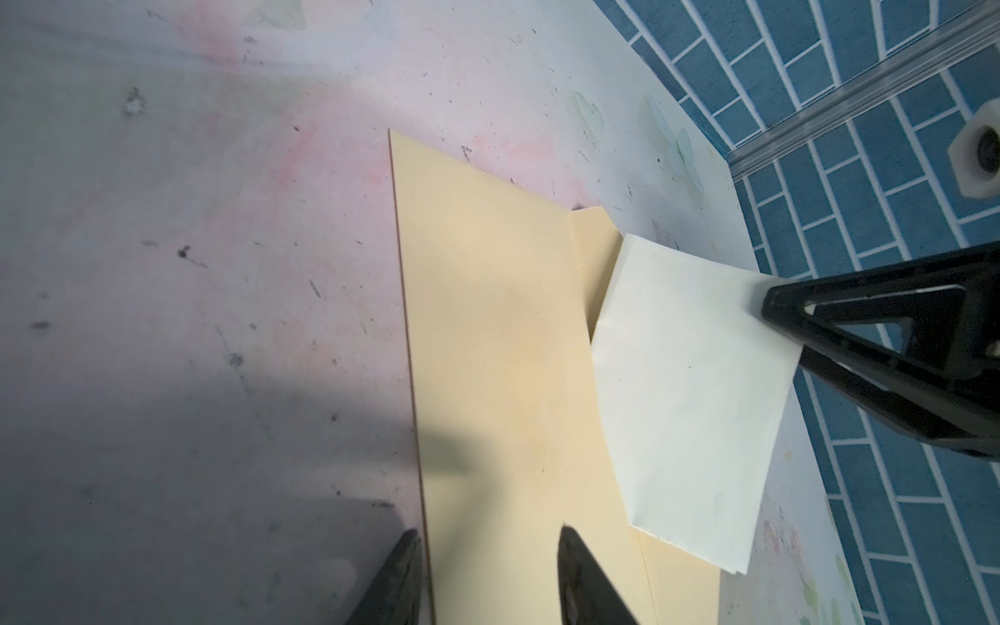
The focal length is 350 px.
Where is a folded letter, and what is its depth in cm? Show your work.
Position in the image: (698, 389)
Edge pixels: (649, 534), (717, 262)
Apparent size = √((717 − 649)² + (534 − 262)²) = 280 px
True size ≈ 12.5 cm
Distance from the camera = focal length × true size ÷ apparent size = 350 × 12.5 ÷ 280 = 15.6 cm
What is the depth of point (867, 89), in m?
0.458
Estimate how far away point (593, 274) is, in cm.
19.1
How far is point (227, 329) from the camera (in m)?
0.086
